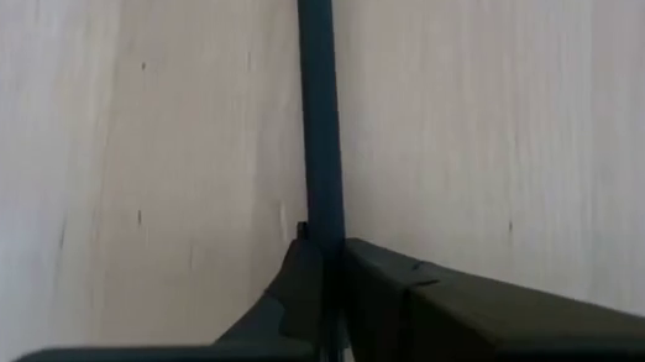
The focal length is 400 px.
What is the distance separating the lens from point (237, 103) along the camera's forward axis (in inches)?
3.95

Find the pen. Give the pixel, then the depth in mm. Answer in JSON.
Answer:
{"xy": [318, 96], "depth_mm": 99}

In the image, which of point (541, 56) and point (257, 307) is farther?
point (541, 56)

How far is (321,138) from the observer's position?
0.098m

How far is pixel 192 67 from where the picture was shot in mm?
101

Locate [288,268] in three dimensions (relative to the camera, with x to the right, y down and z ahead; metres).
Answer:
(-0.007, 0.019, 0.086)

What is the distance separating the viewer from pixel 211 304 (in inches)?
3.83

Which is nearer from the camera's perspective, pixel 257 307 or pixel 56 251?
pixel 257 307

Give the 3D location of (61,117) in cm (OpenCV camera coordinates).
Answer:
(-6.9, -1.7, 10.1)

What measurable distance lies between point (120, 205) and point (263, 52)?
0.176 feet

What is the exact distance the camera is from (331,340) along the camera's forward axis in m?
0.090

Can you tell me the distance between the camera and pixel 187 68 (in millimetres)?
101

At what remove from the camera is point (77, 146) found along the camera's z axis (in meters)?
0.101

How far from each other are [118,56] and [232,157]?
41 millimetres

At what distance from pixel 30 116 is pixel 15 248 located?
3.5cm

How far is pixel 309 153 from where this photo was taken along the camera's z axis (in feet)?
0.323

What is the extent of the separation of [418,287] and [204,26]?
0.268 ft
